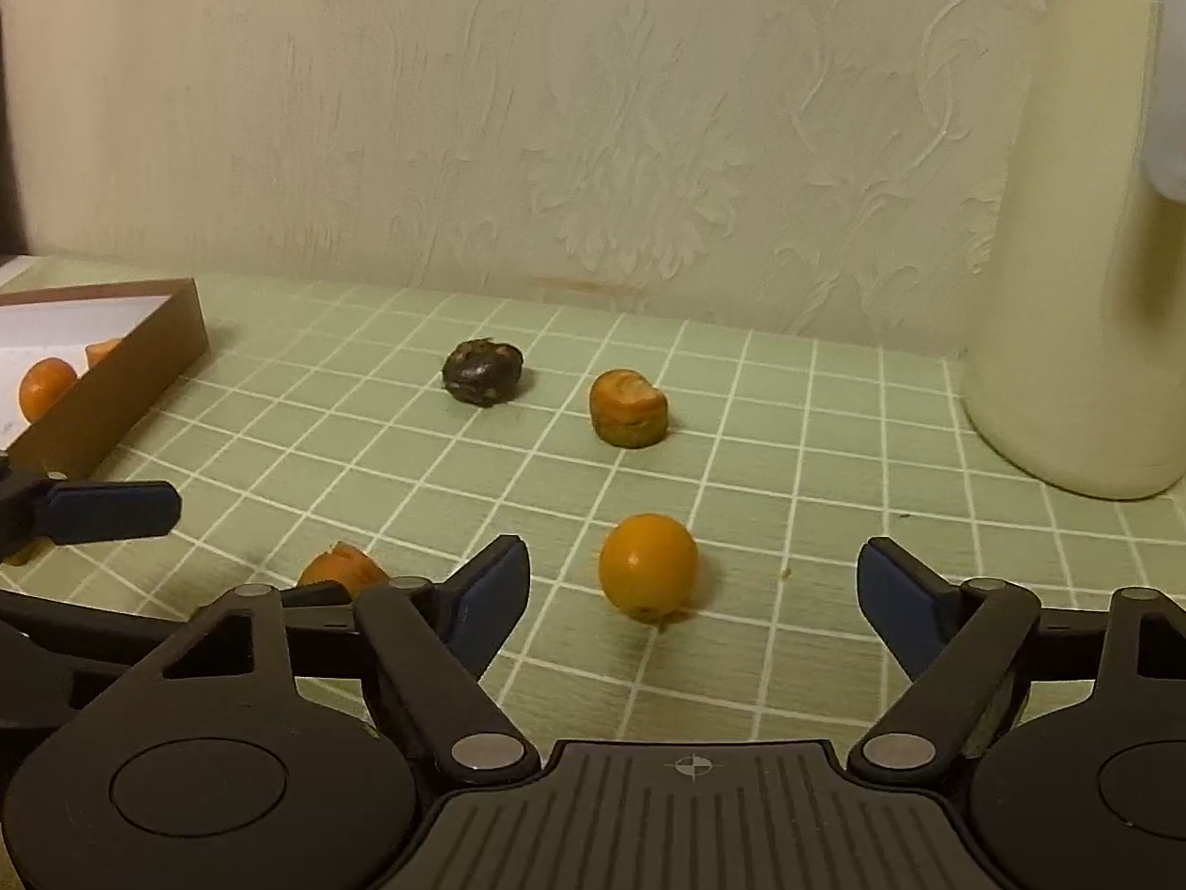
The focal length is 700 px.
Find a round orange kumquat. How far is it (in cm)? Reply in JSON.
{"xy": [648, 565], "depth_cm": 21.4}
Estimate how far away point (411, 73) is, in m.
0.399
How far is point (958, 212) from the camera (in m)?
0.378
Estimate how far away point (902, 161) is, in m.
0.372
